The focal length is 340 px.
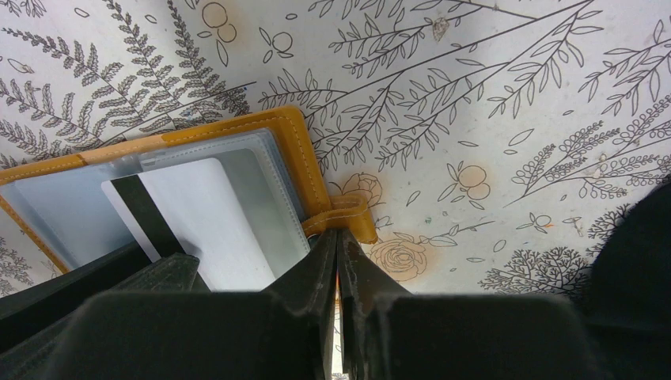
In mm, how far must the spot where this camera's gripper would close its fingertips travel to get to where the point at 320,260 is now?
47

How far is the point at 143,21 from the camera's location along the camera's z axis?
0.389ft

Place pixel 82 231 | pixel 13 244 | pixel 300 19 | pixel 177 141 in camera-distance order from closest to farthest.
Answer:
pixel 300 19 → pixel 177 141 → pixel 82 231 → pixel 13 244

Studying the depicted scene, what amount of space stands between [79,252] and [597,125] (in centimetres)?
23.6

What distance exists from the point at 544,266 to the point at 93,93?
0.203 m

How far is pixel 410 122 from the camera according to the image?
125 mm

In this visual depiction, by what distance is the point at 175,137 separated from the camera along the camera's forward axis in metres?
0.134

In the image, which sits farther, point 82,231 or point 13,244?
point 13,244

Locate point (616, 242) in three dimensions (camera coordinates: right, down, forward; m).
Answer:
(0.113, 0.020, 0.138)

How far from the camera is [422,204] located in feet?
0.467

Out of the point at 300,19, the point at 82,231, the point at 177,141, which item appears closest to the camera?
the point at 300,19

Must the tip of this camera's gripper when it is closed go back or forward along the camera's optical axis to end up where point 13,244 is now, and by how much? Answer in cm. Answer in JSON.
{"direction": "forward", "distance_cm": 4.0}

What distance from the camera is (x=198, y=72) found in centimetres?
12.6

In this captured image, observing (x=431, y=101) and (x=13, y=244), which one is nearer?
(x=431, y=101)

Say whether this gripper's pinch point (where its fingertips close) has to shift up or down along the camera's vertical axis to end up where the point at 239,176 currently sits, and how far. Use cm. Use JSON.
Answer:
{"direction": "up", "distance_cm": 2.5}

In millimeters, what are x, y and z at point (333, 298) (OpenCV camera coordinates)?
(-1, 24, 80)

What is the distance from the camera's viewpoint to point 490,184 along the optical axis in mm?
134

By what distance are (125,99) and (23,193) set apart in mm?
77

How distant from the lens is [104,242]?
166mm

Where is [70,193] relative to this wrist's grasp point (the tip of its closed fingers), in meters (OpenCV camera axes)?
(-0.122, -0.018, 0.005)

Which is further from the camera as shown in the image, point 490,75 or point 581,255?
point 581,255

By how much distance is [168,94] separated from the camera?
132 mm

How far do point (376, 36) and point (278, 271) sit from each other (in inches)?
4.06

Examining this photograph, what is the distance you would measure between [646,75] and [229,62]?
13.8cm

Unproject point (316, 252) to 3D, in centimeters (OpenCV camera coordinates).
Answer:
(-0.7, 1.9, 11.0)

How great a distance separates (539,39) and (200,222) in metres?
0.139

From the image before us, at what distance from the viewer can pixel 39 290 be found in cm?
14.2
